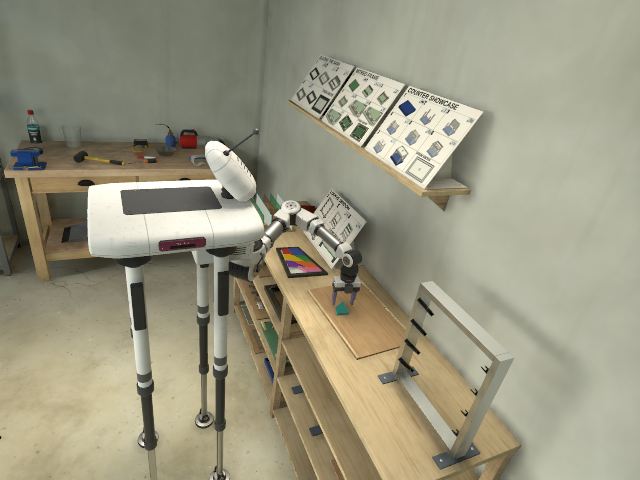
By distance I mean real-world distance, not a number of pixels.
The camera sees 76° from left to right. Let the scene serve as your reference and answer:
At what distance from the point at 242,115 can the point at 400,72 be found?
82.12 inches

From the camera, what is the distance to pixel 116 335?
8.636 feet

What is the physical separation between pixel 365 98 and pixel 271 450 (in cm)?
179.9

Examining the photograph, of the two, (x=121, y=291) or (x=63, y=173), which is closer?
(x=63, y=173)

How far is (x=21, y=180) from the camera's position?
102.61 inches

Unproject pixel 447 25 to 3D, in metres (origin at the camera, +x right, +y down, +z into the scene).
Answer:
(0.463, -0.780, 1.478)

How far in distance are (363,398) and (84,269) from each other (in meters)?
2.69

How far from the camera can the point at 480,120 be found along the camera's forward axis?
137.6cm

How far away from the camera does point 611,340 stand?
3.434 feet

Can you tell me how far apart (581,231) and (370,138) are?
0.96 m

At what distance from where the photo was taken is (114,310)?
283.0 centimetres

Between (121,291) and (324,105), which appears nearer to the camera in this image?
(324,105)

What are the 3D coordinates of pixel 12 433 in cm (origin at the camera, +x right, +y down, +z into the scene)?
(-150.3, 94.6, 198.7)

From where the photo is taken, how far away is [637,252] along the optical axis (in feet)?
3.20

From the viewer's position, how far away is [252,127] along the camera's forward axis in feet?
11.88

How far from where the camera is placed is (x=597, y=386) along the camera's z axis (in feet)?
3.57

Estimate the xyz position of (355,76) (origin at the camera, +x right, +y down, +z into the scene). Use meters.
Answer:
(0.171, -0.785, 1.954)

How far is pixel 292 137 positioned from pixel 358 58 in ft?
3.30

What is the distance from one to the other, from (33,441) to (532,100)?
8.401 ft

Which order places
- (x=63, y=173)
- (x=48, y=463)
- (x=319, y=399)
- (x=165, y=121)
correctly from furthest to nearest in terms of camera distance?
(x=165, y=121), (x=63, y=173), (x=48, y=463), (x=319, y=399)

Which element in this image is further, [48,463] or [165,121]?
[165,121]

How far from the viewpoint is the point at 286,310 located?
1895 mm

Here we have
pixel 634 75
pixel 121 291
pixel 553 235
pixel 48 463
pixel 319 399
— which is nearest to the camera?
pixel 634 75
